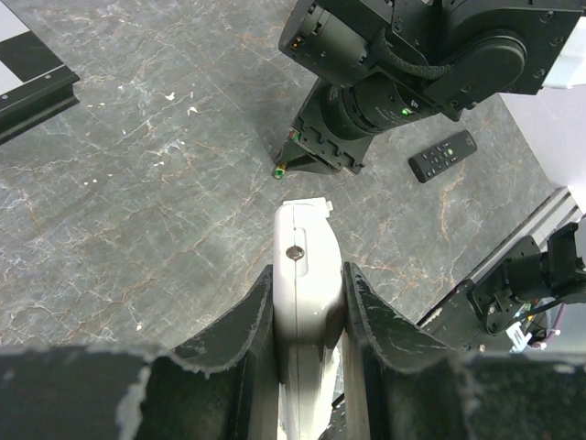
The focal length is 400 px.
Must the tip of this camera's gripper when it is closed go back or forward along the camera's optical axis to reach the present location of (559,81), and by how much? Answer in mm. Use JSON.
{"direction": "forward", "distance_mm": 76}

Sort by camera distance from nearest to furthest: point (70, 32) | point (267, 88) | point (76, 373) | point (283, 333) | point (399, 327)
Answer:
point (76, 373) → point (399, 327) → point (283, 333) → point (70, 32) → point (267, 88)

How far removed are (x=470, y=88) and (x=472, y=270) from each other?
1.238ft

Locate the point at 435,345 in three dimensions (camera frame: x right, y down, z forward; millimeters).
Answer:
(27, 24, 74)

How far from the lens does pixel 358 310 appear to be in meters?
0.096

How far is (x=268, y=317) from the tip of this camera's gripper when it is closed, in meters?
0.054

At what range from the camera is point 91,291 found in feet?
1.075

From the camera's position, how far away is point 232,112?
439 millimetres

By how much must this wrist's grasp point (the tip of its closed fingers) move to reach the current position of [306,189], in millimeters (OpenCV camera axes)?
(8, -54, 304)

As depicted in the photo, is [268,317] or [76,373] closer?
[76,373]

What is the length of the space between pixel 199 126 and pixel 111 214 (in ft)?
0.417

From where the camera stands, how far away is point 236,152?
0.426m

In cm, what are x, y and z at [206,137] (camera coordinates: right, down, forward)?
(-8.9, -8.5, 41.5)

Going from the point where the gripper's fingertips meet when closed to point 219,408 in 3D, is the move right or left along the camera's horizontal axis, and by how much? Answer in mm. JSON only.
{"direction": "left", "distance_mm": 17}

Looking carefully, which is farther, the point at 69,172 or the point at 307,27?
the point at 69,172

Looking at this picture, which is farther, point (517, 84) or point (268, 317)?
point (517, 84)

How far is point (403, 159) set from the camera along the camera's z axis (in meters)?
0.544

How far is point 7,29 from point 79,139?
3.68 inches

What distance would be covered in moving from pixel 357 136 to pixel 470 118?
40.5 cm

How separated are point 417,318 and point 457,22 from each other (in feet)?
1.149

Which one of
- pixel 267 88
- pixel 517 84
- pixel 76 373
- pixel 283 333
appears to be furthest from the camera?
pixel 267 88

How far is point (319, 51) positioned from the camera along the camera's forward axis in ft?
0.812

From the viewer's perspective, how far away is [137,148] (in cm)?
37.9

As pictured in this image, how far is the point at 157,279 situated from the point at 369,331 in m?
0.303

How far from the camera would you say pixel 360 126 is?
1.063 feet

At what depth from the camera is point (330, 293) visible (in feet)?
0.349

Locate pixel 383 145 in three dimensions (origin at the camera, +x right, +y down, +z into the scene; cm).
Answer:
(12.4, -10.2, 53.4)
